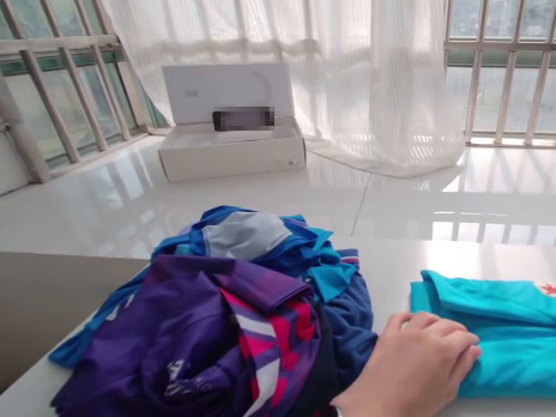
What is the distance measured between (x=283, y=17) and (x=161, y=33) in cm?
38.1

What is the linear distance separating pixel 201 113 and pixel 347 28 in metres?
0.541

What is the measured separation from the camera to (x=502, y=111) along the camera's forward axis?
0.974 m

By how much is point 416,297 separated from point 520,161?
880mm

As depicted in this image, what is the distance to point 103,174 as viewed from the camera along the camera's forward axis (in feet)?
4.801

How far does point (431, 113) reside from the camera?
3.169 ft

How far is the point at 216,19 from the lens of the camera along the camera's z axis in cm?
106.4

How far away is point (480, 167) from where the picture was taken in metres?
1.123

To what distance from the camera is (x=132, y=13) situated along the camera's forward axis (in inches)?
43.96

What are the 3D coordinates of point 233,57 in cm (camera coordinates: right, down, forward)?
(-15.1, -61.7, 115.7)

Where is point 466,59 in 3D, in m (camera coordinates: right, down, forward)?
(0.521, -0.556, 0.896)

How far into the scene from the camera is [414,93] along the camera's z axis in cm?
95.8

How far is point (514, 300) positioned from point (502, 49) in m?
0.890

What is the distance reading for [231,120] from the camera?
1286 millimetres

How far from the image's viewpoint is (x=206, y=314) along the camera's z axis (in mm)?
409

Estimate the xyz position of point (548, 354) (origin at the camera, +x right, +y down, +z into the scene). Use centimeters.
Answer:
(27.8, 20.6, 37.9)

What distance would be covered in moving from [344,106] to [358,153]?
19.1 cm

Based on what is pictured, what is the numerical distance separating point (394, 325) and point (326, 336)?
2.87 inches
